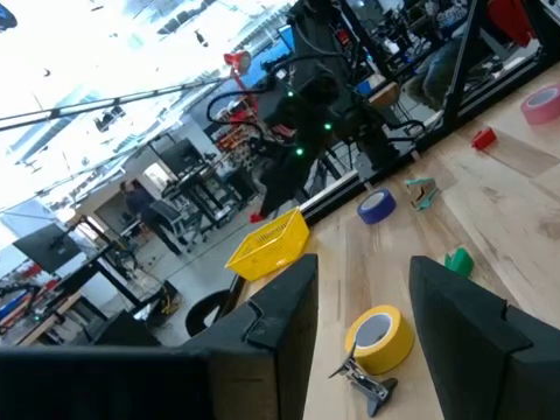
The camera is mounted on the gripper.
| the yellow tape roll at 380,331 observed depth | 0.350 m. |
| the yellow tape roll at 380,331_width | 0.056 m. |
